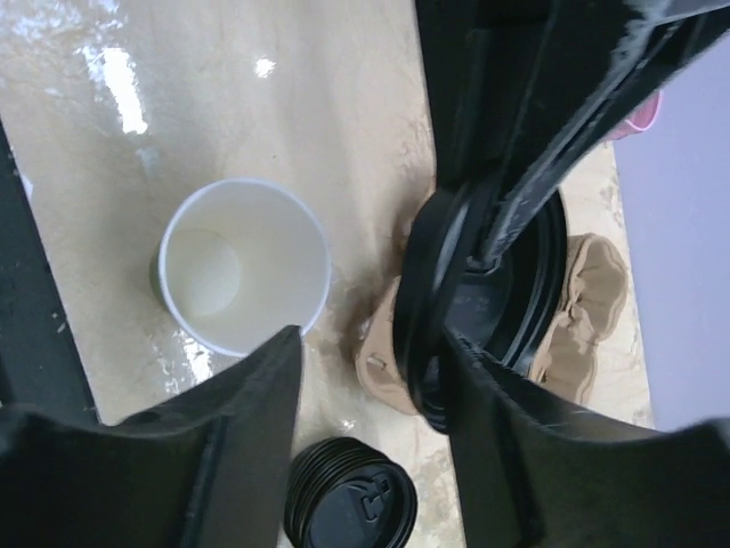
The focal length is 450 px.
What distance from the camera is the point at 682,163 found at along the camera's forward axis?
604 millimetres

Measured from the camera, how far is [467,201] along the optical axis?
12.6 centimetres

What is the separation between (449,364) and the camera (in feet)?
0.398

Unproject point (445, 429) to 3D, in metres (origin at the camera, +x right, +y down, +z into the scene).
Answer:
(0.022, 0.047, 0.141)

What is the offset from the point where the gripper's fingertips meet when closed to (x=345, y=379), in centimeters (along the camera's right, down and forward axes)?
(-2.3, 6.6, 23.2)

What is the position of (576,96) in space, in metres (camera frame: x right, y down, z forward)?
(0.048, -0.044, 0.105)

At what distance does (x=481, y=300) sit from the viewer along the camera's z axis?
16.6 cm

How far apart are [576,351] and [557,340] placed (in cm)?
2.6

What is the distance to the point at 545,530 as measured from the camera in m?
0.062

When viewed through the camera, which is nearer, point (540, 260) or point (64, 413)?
point (540, 260)

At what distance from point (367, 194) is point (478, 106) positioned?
0.900 feet

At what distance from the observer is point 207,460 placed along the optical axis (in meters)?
0.063

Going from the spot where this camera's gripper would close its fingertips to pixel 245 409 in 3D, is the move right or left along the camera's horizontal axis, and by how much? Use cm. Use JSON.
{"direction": "left", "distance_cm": 2.2}

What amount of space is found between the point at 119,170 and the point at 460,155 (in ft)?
0.800

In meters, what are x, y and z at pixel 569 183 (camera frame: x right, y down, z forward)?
(0.257, -0.129, 0.587)

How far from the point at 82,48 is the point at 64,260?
5.20 inches

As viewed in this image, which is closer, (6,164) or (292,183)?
(6,164)

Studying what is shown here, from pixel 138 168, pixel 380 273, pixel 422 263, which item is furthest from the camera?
pixel 380 273

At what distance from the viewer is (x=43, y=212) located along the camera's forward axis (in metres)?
0.262

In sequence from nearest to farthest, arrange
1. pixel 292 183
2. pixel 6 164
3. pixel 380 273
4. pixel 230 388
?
pixel 230 388 → pixel 6 164 → pixel 292 183 → pixel 380 273

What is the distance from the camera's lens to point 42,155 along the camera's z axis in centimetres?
26.2

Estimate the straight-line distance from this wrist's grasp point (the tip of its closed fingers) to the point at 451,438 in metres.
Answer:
0.044

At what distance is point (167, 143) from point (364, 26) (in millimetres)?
211

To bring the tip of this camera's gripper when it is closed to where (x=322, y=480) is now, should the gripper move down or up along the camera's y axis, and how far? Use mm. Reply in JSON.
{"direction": "down", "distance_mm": 119}

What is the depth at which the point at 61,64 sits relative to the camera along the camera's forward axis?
10.55 inches

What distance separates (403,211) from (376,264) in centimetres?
5.9

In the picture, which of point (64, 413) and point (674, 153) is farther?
point (674, 153)
